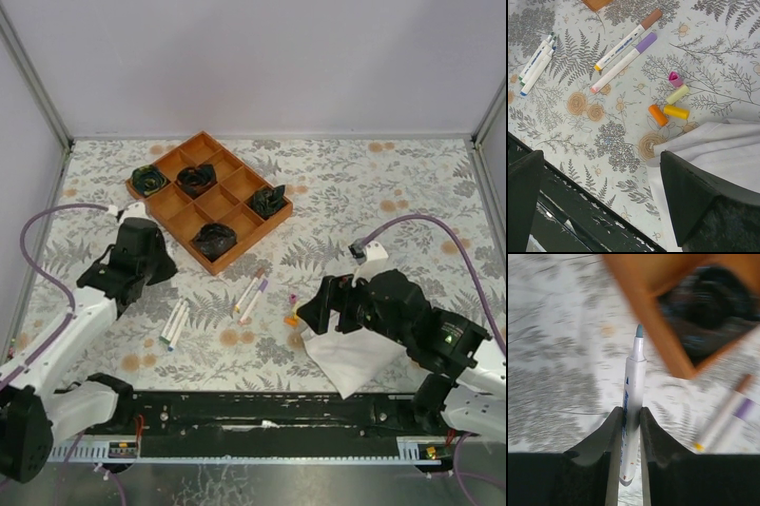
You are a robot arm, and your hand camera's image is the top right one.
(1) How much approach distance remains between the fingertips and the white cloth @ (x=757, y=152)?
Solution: ~4.5 centimeters
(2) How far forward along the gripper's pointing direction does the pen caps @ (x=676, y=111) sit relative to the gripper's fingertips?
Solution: ~11.7 centimeters
